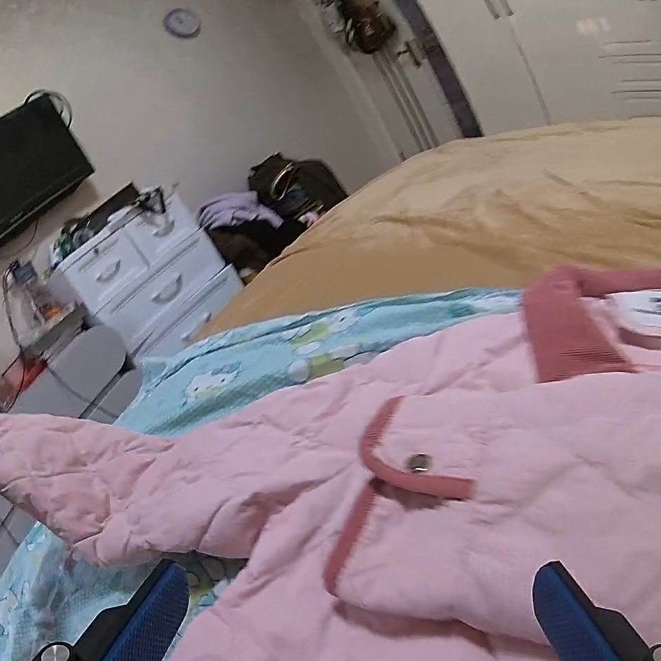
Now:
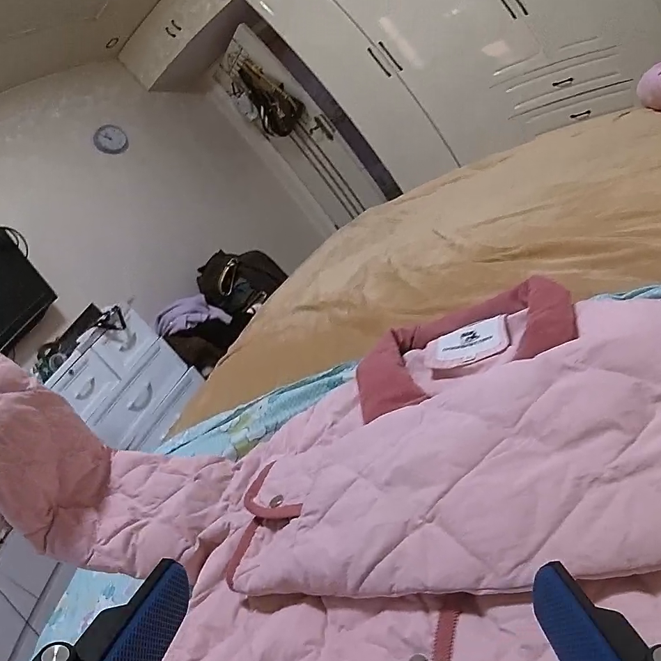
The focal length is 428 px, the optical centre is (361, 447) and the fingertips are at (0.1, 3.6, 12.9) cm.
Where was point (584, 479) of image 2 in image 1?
out of view
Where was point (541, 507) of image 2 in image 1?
out of view
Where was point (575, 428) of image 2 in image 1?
out of view
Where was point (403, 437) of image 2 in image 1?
[638, 420]
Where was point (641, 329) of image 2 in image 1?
out of view
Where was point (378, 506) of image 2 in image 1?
[628, 520]
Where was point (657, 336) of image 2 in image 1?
out of view
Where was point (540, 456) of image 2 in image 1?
out of view
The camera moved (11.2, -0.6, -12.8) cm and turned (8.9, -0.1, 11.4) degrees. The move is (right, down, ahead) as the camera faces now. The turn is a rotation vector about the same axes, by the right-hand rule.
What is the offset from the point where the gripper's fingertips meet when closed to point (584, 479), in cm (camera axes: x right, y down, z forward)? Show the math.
In image 1: out of view, so can't triangulate
Estimated depth ≈ 20.6 cm
Right of the camera ≈ 11.9 cm
Down from the camera ≈ 1.7 cm
From the fingertips = (right, down, depth) - fingertips = (11.9, 1.7, 20.6) - (0.1, 3.6, 12.9) = (11.8, -1.9, 7.7) cm
Would closing now pinch that exact spot? no
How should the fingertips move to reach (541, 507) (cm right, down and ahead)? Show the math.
In image 1: out of view, so can't triangulate
Estimated depth ≈ 21.1 cm
Right of the camera ≈ 9.5 cm
Down from the camera ≈ 3.2 cm
From the fingertips = (right, down, depth) - fingertips = (9.5, 3.2, 21.1) - (0.1, 3.6, 12.9) = (9.4, -0.4, 8.2) cm
Would closing now pinch that exact spot? no
